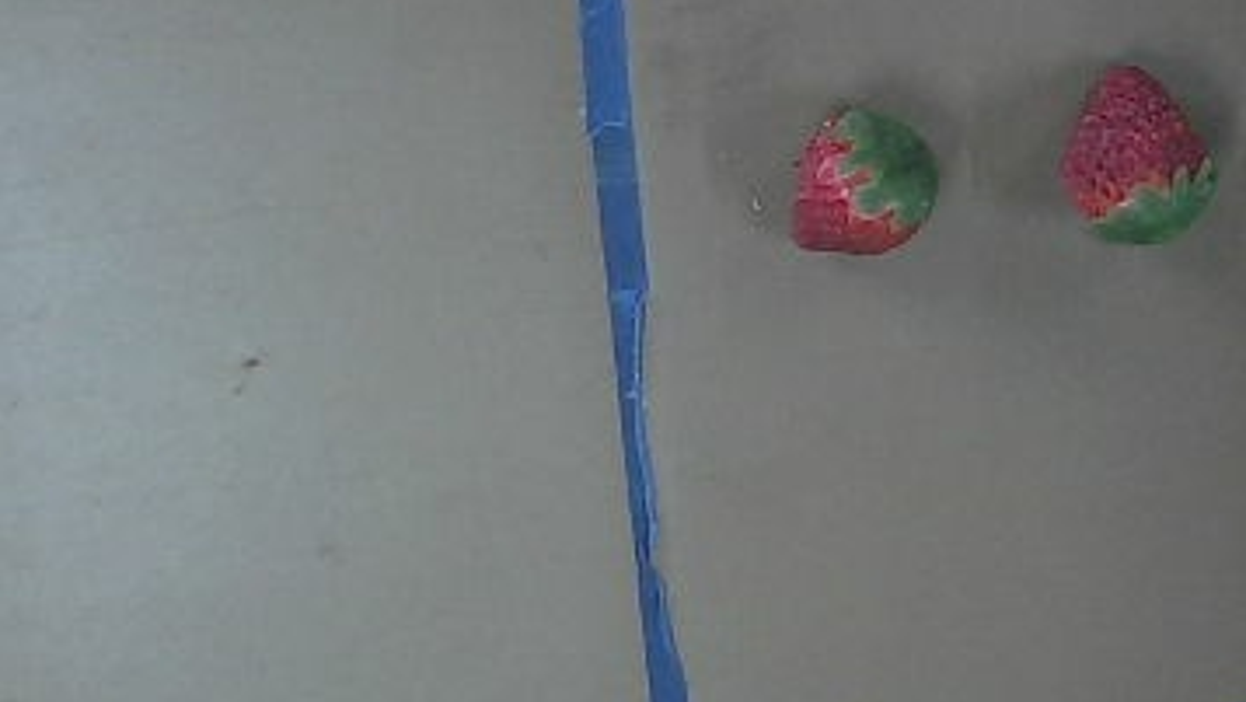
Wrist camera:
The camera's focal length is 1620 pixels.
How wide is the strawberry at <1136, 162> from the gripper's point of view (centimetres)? About 3.4 cm
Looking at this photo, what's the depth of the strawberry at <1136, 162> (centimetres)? About 35.0 cm
